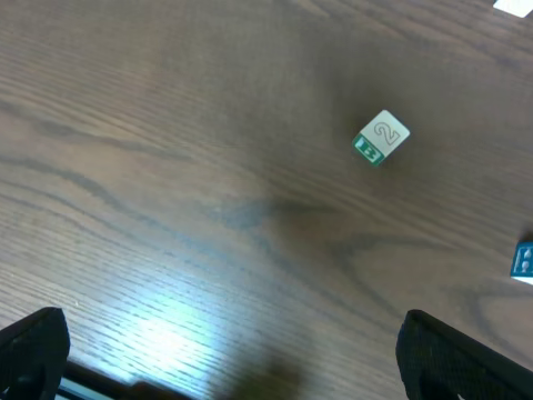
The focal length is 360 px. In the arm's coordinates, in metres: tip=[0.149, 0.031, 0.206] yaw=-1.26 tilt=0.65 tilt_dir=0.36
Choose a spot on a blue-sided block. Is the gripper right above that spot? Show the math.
Blue-sided block: pixel (529, 250)
Spot straight below the gripper: (237, 288)
Gap right in the picture ~ 0.235 m
Gap up in the picture ~ 0.032 m
Picture right, in the arm's axes = (cos(yaw), sin(yaw)) = (cos(-1.26), sin(-1.26)) = (0.306, -0.952)
Picture up, in the arm's axes = (-sin(yaw), cos(yaw)) = (0.952, 0.306)
Move = gap right * picture right + gap up * picture up = 0.235 * (0.306, -0.952) + 0.032 * (0.952, 0.306) = (0.102, -0.214) m
New position = tip + move = (0.149, 0.031) + (0.102, -0.214) = (0.251, -0.183) m
Length of the move = sqrt(0.102**2 + (-0.214)**2) = 0.237 m
Lined up (within 0.02 m)? 0.237 >= 0.02, so no
